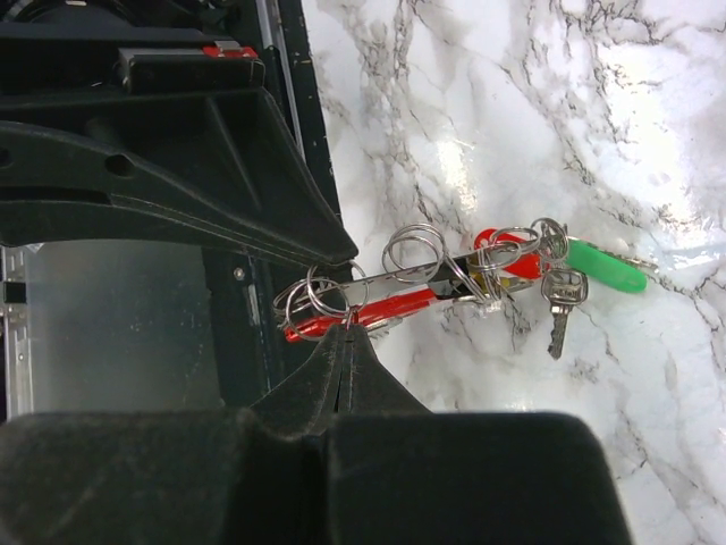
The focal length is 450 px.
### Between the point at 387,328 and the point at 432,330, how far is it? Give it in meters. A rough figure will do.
About 0.04 meters.

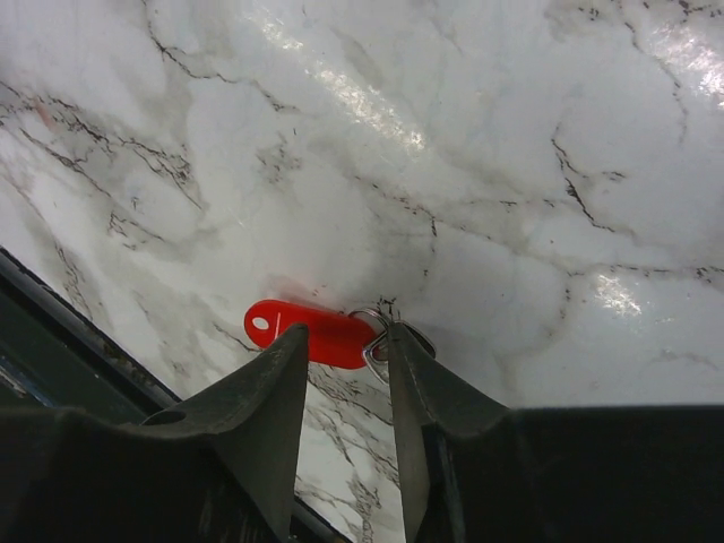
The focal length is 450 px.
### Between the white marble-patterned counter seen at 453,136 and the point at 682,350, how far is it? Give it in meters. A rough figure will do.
About 0.09 meters.

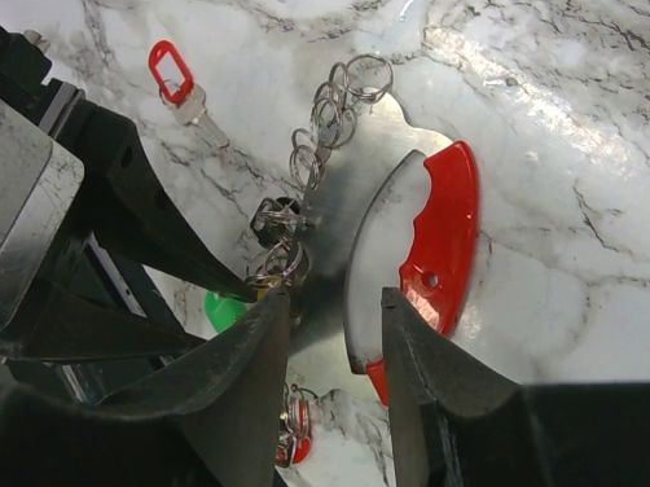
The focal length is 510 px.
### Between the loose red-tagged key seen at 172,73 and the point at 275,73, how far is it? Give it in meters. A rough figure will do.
About 0.08 meters.

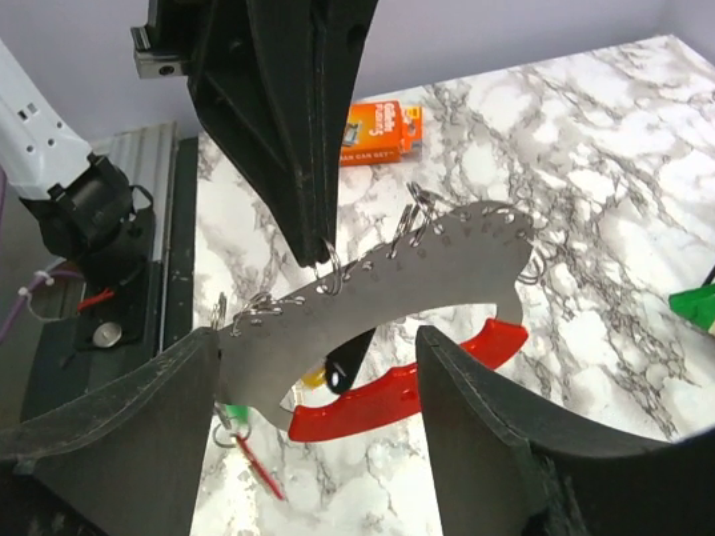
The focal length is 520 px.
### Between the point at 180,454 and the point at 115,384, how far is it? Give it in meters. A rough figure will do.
About 0.02 meters.

